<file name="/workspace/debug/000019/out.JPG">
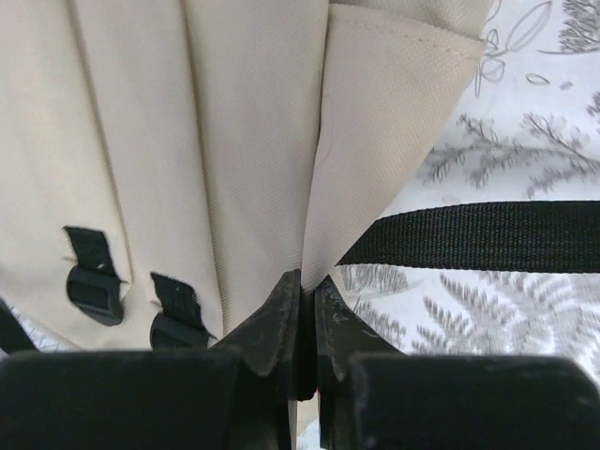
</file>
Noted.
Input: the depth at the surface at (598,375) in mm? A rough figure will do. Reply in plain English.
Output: Somewhere near 205 millimetres.
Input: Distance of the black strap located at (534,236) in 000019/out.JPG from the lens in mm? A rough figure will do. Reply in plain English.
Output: The black strap located at (534,236) in 000019/out.JPG sits about 147 millimetres away.
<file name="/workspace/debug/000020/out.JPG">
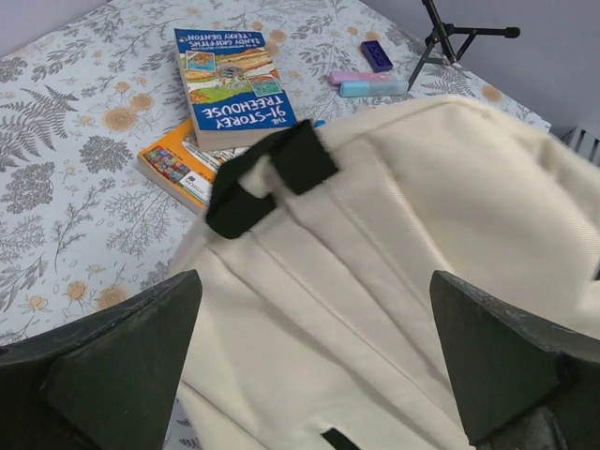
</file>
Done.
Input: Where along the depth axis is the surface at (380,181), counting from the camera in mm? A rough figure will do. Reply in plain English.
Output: 195 millimetres or so.
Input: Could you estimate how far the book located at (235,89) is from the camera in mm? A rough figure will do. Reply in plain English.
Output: About 545 millimetres from the camera.
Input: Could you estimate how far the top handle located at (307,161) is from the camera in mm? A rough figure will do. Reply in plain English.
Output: It's about 186 millimetres away.
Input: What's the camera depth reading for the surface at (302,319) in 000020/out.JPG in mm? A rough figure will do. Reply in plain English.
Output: The camera is 238 millimetres from the surface at (302,319) in 000020/out.JPG.
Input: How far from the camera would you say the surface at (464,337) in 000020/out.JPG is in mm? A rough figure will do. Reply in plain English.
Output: That's 112 millimetres.
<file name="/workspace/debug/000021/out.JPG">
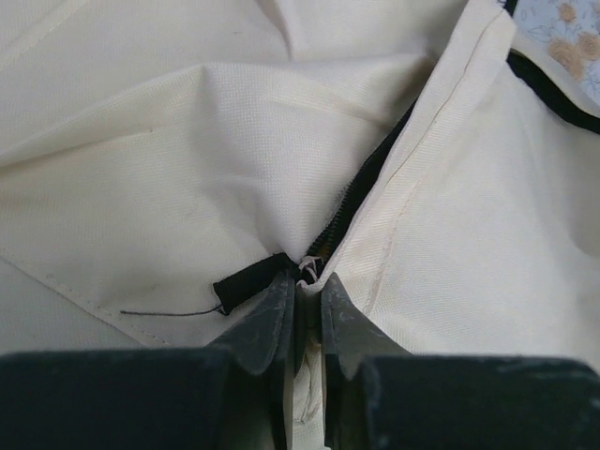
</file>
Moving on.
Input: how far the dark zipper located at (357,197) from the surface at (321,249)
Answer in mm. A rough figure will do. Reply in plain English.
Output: About 29 millimetres apart.
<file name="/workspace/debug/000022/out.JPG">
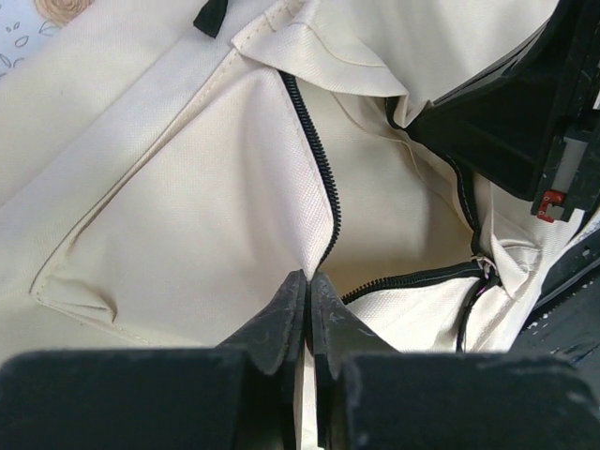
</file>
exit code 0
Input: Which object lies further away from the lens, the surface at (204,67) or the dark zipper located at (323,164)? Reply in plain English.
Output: The surface at (204,67) is deeper.
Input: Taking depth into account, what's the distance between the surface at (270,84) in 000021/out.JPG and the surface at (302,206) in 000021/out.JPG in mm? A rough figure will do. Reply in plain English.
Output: It comes to 56 millimetres.
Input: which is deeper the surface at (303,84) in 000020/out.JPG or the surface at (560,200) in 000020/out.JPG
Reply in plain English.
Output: That's the surface at (303,84) in 000020/out.JPG.
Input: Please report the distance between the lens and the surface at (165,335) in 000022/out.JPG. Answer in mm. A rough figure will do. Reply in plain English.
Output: Roughly 211 millimetres.
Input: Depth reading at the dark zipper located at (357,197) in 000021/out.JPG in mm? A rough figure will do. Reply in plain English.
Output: 176 millimetres, roughly.
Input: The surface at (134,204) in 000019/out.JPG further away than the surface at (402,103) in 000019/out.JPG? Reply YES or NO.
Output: YES
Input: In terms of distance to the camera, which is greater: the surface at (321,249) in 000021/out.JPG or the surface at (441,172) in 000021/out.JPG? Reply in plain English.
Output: The surface at (441,172) in 000021/out.JPG is deeper.
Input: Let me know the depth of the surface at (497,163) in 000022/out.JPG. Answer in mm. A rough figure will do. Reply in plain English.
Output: 189 millimetres or so.
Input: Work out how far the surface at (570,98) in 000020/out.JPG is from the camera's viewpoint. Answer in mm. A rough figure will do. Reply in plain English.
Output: Looks like 699 millimetres.
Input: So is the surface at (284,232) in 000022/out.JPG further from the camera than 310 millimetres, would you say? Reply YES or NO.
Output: NO
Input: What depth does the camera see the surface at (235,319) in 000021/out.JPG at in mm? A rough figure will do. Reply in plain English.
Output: Its depth is about 164 millimetres.
